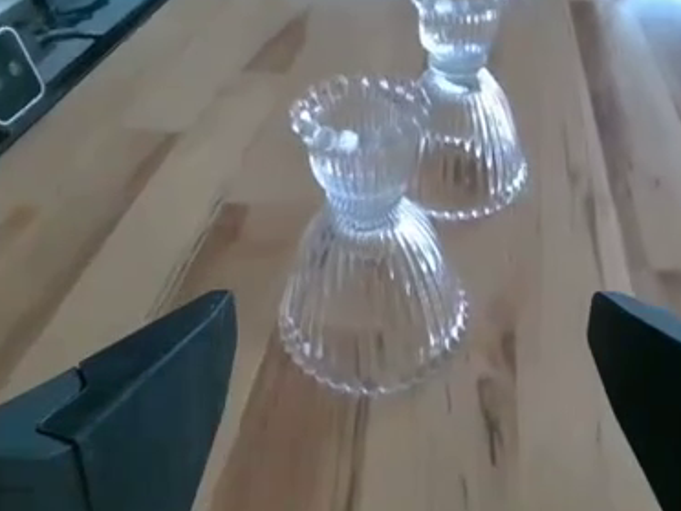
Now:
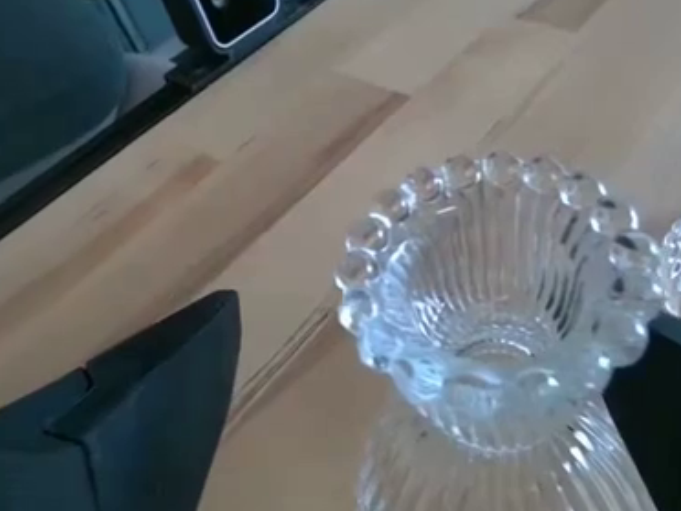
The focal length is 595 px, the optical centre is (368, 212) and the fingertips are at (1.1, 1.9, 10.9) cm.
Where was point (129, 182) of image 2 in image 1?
out of view
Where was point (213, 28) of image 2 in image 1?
out of view
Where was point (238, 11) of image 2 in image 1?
[11, 94]
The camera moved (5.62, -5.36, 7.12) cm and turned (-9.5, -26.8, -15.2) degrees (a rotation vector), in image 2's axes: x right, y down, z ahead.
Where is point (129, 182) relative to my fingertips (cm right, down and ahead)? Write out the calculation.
In image 1: out of view, so can't triangulate
Depth ≈ 23.8 cm
Right of the camera = (x - centre x) * depth / focal length = (129 - 368) * 23.8 / 595 = -9.6 cm
Down from the camera = (y - centre y) * depth / focal length = (182 - 212) * 23.8 / 595 = -1.2 cm
From the fingertips = (right, down, depth) - fingertips = (-9.6, -1.2, 23.8) - (1.1, 1.9, 10.9) = (-10.7, -3.1, 12.9) cm
Between the fingers? no
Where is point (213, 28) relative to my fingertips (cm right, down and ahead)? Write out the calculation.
In image 1: out of view, so can't triangulate
Depth ≈ 26.8 cm
Right of the camera = (x - centre x) * depth / focal length = (213 - 368) * 26.8 / 595 = -7.0 cm
Down from the camera = (y - centre y) * depth / focal length = (28 - 212) * 26.8 / 595 = -8.3 cm
From the fingertips = (right, down, depth) - fingertips = (-7.0, -8.3, 26.8) - (1.1, 1.9, 10.9) = (-8.1, -10.2, 15.9) cm
Between the fingers? no
